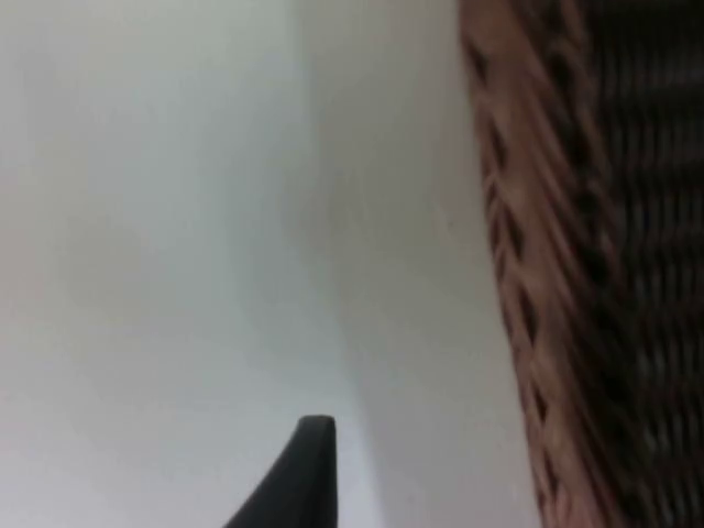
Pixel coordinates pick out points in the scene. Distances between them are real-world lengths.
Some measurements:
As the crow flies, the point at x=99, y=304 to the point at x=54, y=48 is 66 mm.
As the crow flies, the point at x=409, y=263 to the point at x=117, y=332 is 84 mm.
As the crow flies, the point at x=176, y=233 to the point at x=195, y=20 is 59 mm.
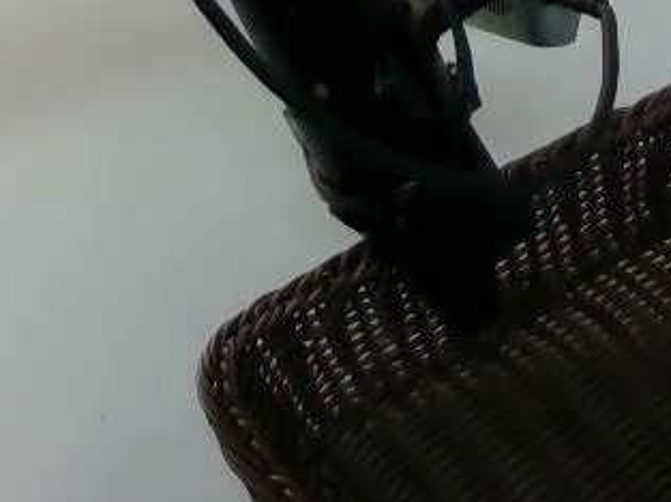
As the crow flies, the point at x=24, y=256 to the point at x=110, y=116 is 96 mm.
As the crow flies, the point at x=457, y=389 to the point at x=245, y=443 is 124 mm.
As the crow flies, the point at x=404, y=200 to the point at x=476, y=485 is 129 mm.
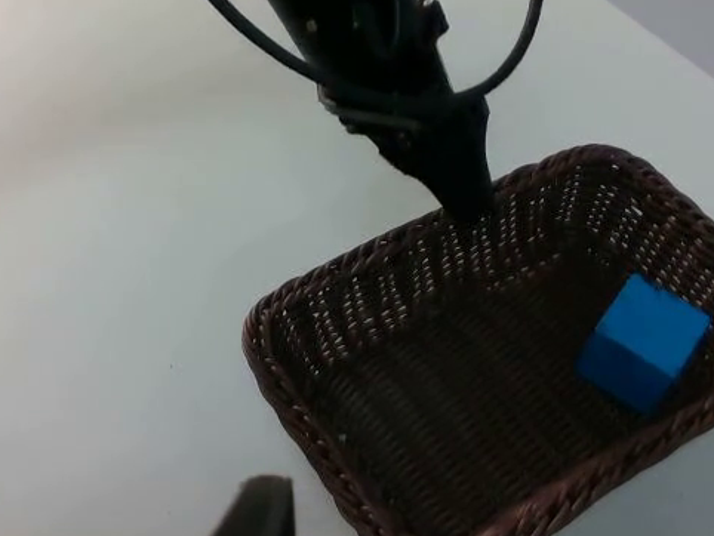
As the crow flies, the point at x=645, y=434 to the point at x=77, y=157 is 432 mm.
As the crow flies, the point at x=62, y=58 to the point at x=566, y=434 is 483 mm.
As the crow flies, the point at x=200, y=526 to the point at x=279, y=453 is 61 mm.
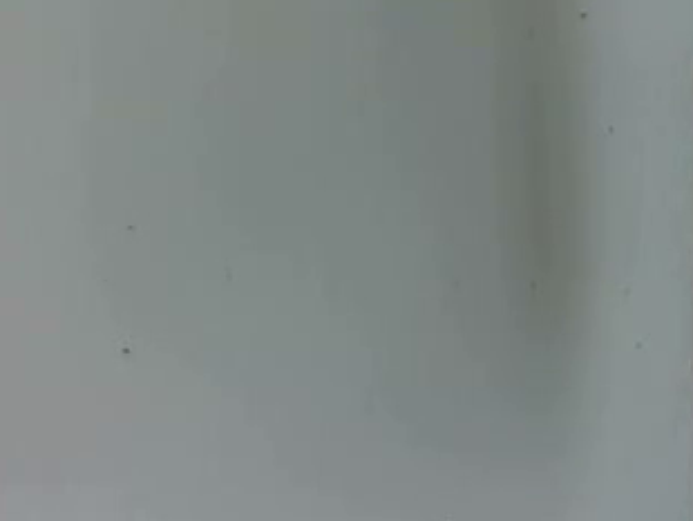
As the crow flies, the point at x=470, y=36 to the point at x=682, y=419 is 121 mm.
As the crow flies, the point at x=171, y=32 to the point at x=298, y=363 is 79 mm.
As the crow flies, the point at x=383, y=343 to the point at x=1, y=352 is 90 mm.
